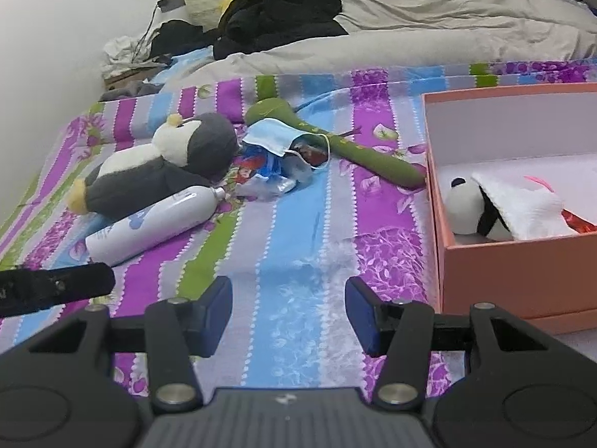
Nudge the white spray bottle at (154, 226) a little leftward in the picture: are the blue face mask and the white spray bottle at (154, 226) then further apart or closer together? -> Further apart
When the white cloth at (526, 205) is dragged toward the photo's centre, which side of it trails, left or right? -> Right
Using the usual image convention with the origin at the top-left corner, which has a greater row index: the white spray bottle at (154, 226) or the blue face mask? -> The white spray bottle
